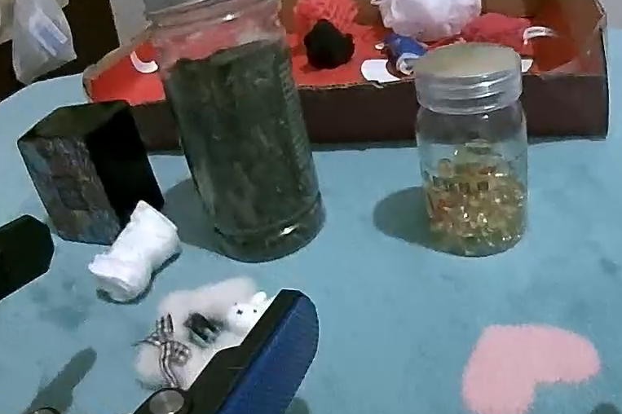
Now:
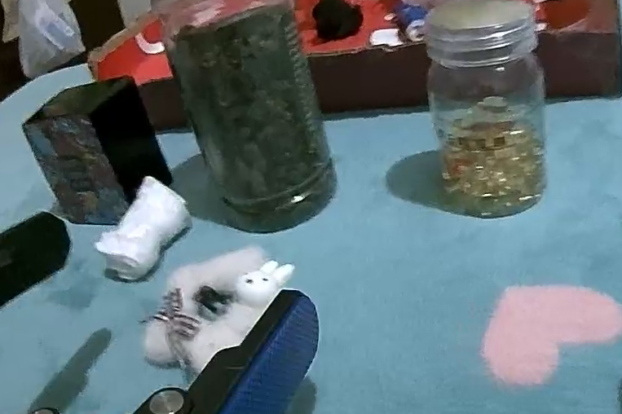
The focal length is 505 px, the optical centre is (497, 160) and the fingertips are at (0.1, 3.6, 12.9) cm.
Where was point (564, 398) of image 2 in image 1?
out of view
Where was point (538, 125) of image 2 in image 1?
[521, 168]
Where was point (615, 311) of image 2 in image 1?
[591, 354]
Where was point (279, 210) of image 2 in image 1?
[268, 242]
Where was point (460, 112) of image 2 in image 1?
[446, 153]
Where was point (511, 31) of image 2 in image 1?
[497, 81]
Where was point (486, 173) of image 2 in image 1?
[469, 215]
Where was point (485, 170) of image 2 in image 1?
[468, 211]
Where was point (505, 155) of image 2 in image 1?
[488, 197]
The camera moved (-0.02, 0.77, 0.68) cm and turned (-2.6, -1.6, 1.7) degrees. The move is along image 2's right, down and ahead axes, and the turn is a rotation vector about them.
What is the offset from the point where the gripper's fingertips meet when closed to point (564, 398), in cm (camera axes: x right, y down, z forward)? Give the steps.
Same point in image 1: out of view, so can't triangulate
Depth by eye ≈ 12.8 cm
Right of the camera ≈ 1.9 cm
Down from the camera ≈ 6.6 cm
From the fingertips = (right, down, depth) - fingertips = (1.9, 6.6, 12.8) - (0.1, 3.6, 12.9) = (1.8, 3.0, -0.1) cm
Would closing now pinch that exact spot? no
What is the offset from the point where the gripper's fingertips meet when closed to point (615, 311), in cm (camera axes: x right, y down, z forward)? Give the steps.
Same point in image 1: (591, 354)
Lens distortion: too large to triangulate
Depth by eye ≈ 15.2 cm
Right of the camera ≈ 3.8 cm
Down from the camera ≈ 4.8 cm
From the fingertips = (right, down, depth) - fingertips = (3.8, 4.8, 15.2) - (0.1, 3.6, 12.9) = (3.7, 1.2, 2.3) cm
Would closing now pinch that exact spot? no
